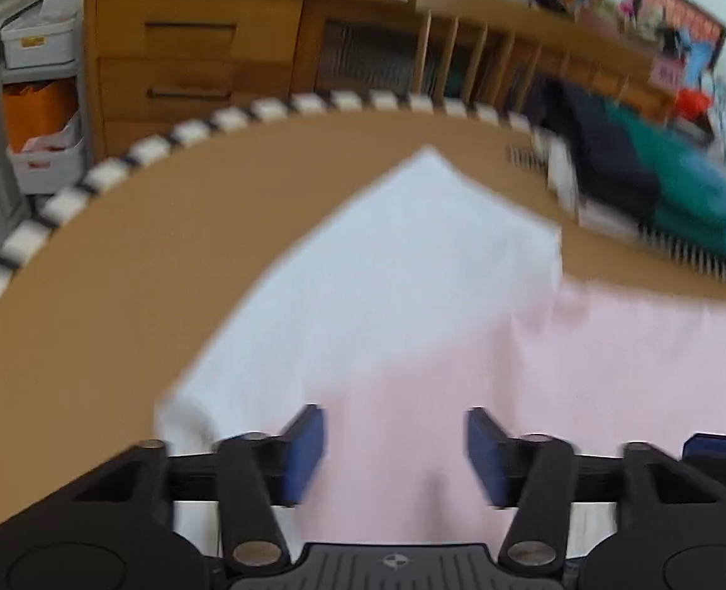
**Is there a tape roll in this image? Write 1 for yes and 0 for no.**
0

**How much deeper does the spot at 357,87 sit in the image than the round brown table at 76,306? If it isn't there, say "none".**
61.1 centimetres.

